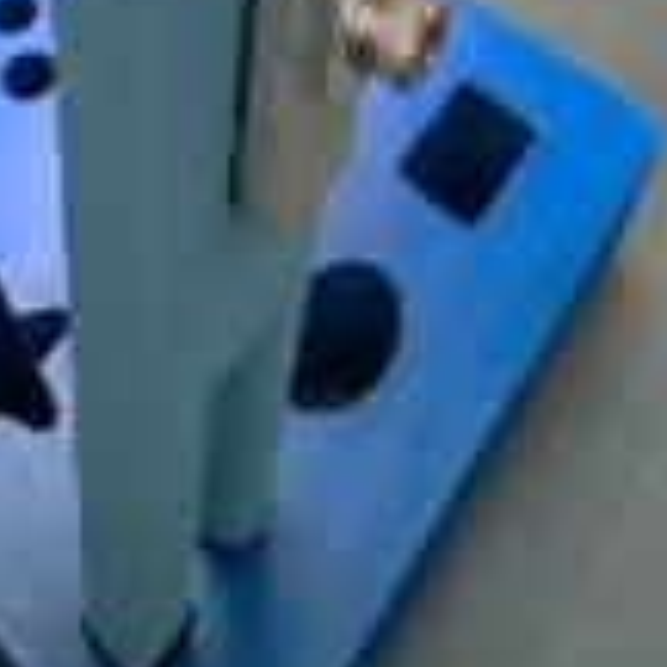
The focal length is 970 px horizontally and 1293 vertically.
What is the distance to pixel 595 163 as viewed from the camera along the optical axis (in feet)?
1.044

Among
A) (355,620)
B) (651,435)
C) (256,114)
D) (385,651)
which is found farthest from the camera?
(651,435)

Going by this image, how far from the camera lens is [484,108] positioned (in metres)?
0.332

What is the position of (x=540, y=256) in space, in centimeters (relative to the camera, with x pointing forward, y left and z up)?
(29.9, -5.9, 1.7)

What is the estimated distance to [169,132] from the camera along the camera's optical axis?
0.120 metres

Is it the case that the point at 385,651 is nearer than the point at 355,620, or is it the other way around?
the point at 355,620

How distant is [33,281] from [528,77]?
17.0 cm

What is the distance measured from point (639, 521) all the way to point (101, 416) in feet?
0.683

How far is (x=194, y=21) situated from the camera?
11.3cm

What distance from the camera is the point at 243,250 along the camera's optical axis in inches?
6.07

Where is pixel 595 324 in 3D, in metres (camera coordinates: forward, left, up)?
(0.355, -0.089, 0.003)

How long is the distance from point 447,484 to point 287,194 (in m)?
0.139

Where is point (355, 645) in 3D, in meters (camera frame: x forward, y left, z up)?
(0.238, -0.004, -0.056)

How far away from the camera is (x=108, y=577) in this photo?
0.647ft

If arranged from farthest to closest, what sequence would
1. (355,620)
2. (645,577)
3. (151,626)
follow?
(645,577) → (355,620) → (151,626)

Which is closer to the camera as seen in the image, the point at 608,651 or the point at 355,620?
the point at 355,620

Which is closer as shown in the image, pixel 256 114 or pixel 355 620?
pixel 256 114

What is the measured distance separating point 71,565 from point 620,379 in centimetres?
19.6

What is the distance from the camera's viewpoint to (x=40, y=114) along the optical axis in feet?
0.992

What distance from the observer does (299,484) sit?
255 mm

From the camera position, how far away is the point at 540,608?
0.303m

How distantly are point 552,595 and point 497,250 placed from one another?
80mm
